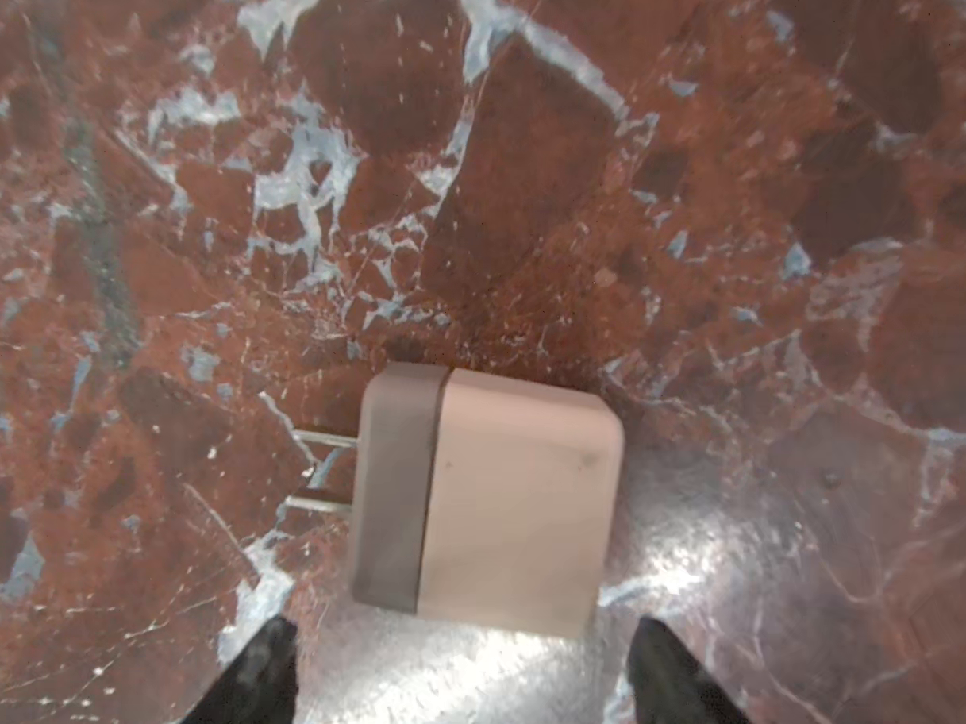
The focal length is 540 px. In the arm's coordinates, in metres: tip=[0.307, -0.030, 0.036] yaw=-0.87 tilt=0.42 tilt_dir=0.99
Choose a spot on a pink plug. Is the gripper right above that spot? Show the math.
Pink plug: at (489, 509)
Where the gripper would land: (453, 623)
Offset right in the picture: about 0.006 m
Offset up in the picture: about 0.021 m
Picture right, in the arm's axes = (cos(yaw), sin(yaw)) = (cos(-0.87), sin(-0.87)) = (0.645, -0.764)
Picture up, in the arm's axes = (-sin(yaw), cos(yaw)) = (0.764, 0.645)
Move = offset right * picture right + offset up * picture up = 0.006 * (0.645, -0.764) + 0.021 * (0.764, 0.645) = (0.020, 0.009) m
Goal = tip + move = (0.307, -0.030) + (0.020, 0.009) = (0.327, -0.021) m
Length of the move = sqrt(0.020^2 + 0.009^2) = 0.022 m
Lined up (within 0.02 m)? 0.022 >= 0.02, so no
